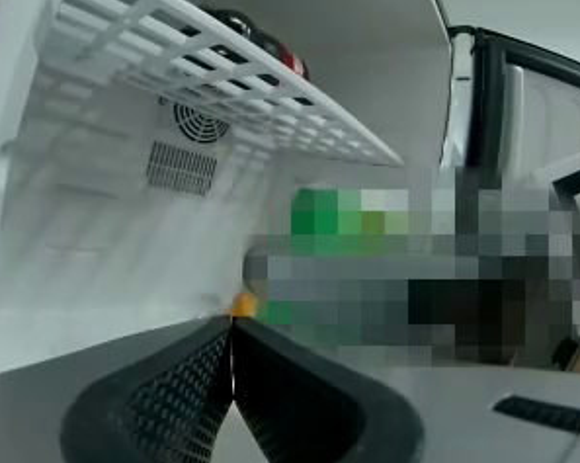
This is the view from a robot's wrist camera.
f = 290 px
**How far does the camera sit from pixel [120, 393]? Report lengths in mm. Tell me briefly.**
Maybe 59 mm.

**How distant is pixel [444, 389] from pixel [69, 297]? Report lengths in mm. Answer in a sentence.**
The distance is about 385 mm.

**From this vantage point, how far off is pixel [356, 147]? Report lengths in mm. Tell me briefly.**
295 mm from the camera.

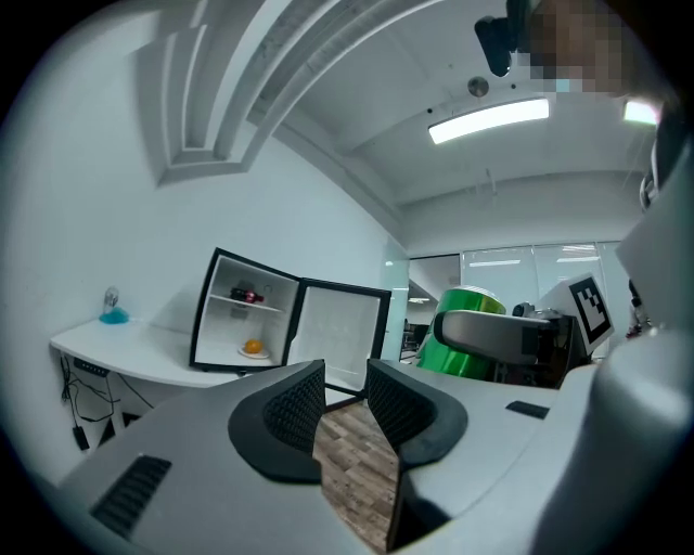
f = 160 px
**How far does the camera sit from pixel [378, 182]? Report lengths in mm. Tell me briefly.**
Maybe 2454 mm.

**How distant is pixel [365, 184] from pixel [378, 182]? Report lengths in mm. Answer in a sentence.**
The distance is about 435 mm.

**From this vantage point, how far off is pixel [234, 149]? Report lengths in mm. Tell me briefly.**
942 mm from the camera.

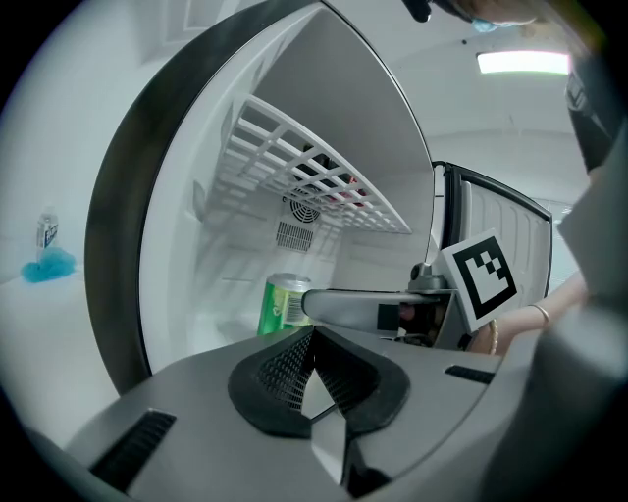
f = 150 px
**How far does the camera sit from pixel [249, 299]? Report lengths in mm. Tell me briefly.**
Maybe 262 mm.

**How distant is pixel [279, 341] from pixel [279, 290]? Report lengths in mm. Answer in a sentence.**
The distance is about 79 mm.

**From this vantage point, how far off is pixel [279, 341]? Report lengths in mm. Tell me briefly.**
80 mm from the camera.

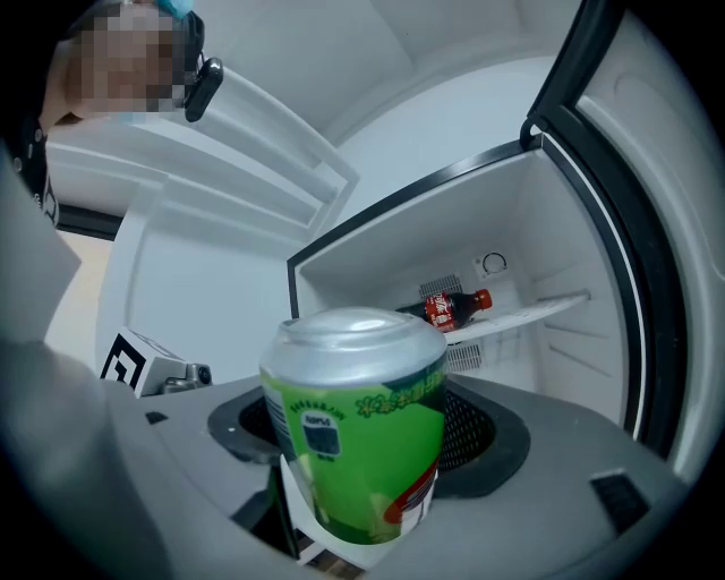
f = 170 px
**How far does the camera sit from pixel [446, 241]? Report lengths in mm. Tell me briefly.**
Maybe 269 mm.

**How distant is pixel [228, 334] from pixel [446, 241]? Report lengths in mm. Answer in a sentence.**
The distance is about 873 mm.

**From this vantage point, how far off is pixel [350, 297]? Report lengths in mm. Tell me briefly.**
371 mm from the camera.

